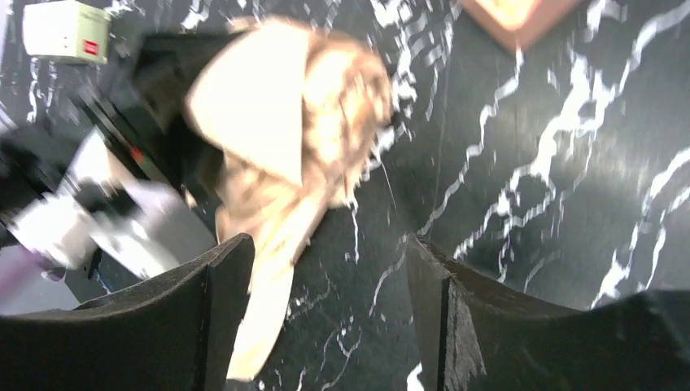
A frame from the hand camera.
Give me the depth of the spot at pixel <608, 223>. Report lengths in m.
0.18
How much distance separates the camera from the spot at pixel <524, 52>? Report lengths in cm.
19
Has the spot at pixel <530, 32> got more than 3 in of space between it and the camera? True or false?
true
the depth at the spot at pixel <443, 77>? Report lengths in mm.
217
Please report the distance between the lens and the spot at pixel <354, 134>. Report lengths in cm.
20
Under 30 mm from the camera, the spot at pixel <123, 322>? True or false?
false
